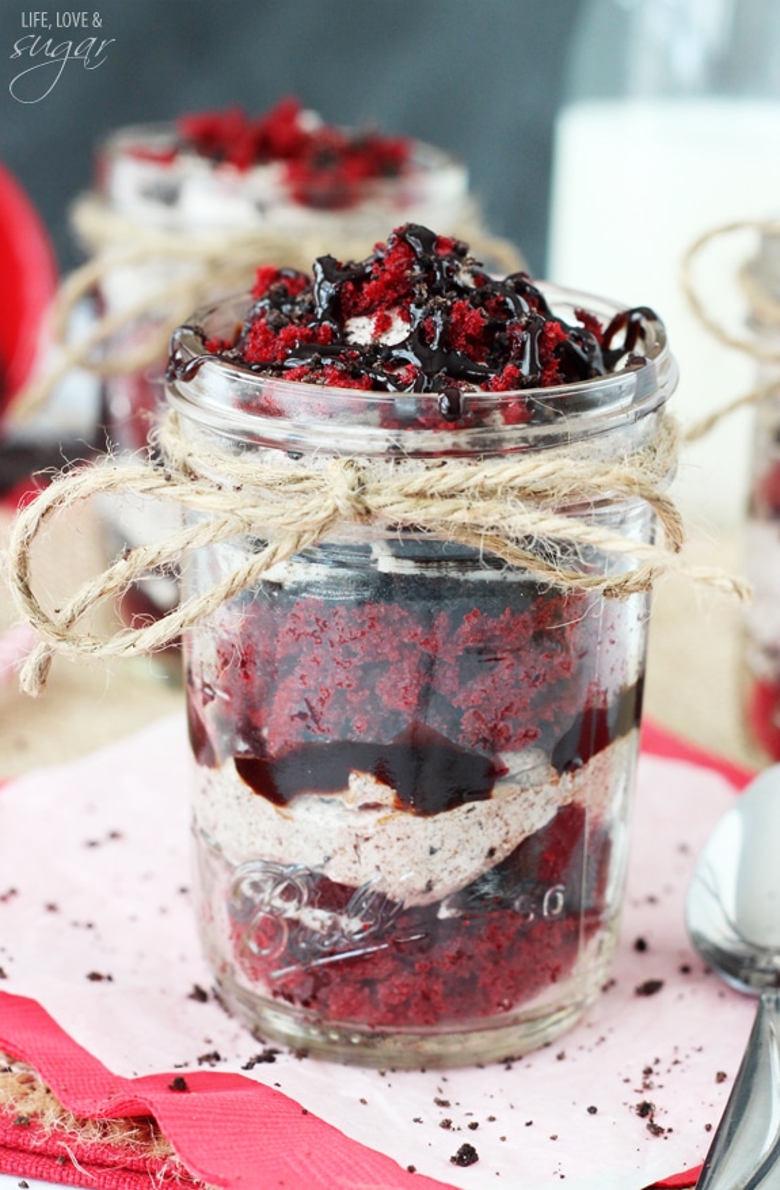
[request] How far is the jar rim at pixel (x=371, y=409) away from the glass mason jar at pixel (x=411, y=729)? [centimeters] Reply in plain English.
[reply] The Euclidean distance from the jar rim at pixel (x=371, y=409) to the glass mason jar at pixel (x=411, y=729) measures 4.7 cm.
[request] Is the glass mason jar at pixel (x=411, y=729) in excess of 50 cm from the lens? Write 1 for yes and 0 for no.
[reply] 0
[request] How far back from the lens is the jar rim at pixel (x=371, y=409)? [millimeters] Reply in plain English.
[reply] The jar rim at pixel (x=371, y=409) appears at a camera distance of 285 mm.
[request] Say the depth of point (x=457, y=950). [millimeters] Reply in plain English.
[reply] The camera is separated from point (x=457, y=950) by 310 mm.
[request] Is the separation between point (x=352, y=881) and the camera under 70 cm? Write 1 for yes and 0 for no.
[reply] 1
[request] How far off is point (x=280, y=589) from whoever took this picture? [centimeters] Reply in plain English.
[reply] Along the camera's viewing axis, point (x=280, y=589) is 30.0 cm out.
